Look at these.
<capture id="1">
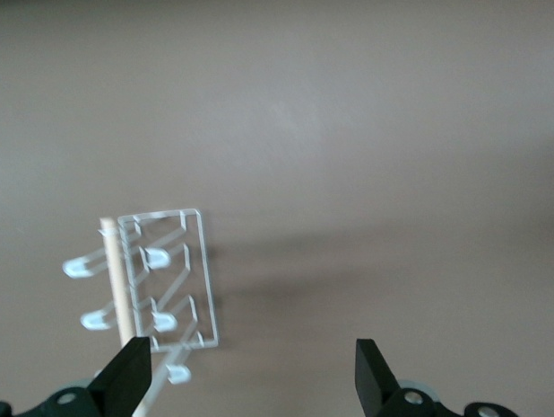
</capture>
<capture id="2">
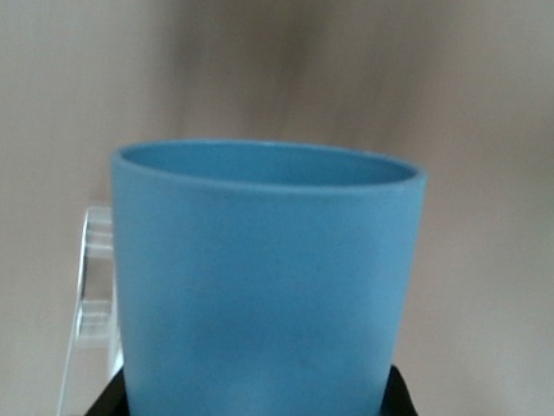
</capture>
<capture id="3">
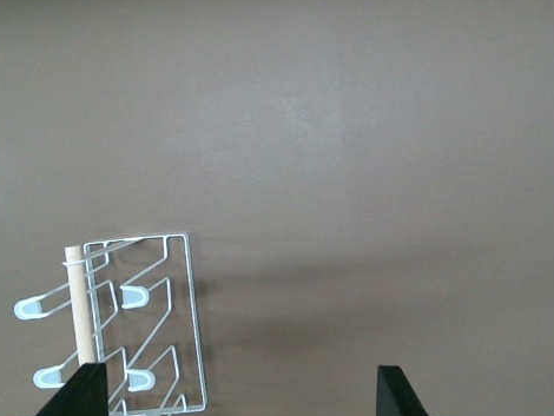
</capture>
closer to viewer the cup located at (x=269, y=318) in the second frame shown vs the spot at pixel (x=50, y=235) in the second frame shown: the cup located at (x=269, y=318) in the second frame shown
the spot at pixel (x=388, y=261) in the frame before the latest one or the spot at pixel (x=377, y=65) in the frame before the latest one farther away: the spot at pixel (x=377, y=65) in the frame before the latest one
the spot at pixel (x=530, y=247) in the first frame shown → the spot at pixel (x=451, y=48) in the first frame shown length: 33.2 centimeters
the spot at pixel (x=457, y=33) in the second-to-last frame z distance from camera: 41.2 centimeters
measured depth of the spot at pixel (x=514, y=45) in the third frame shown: 53.1 centimeters
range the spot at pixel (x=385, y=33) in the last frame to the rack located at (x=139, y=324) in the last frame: 46.9 centimeters
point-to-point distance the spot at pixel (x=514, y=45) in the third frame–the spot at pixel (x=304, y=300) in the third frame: 39.3 centimeters
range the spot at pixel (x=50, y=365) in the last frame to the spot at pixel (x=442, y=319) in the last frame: 50.0 centimeters
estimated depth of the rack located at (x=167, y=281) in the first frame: 57.1 centimeters
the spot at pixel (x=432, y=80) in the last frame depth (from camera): 53.8 centimeters
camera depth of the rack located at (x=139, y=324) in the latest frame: 58.0 centimeters
